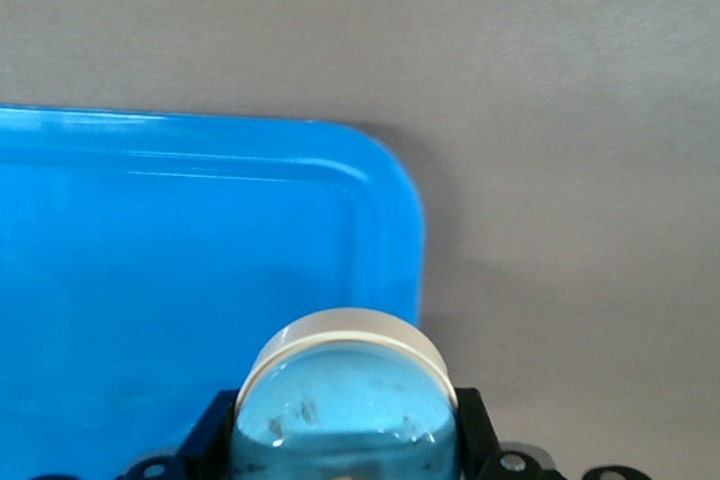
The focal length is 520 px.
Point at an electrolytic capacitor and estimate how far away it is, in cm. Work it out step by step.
Location: (349, 386)
Opposite edges: (234, 424), (455, 424)
Span in the image = 455 − 234 = 221 px
Physical span ≈ 5.3 cm
Depth = focal length × physical span ÷ span in the image = 520 × 5.3 ÷ 221 = 12.5 cm
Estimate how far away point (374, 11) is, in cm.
18.9
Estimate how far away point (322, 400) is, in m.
0.117
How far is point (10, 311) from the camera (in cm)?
21.8
